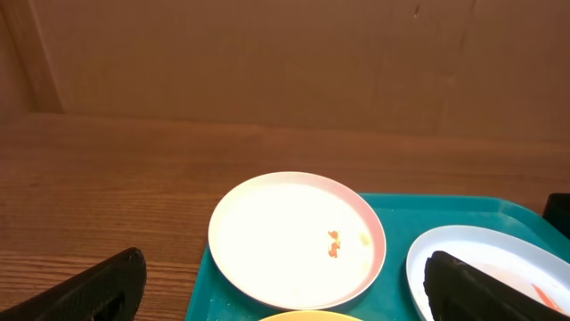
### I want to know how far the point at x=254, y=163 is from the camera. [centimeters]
47.8 centimeters

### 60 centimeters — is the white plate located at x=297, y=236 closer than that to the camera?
Yes

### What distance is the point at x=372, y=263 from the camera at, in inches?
11.5 inches

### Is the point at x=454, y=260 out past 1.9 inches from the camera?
Yes

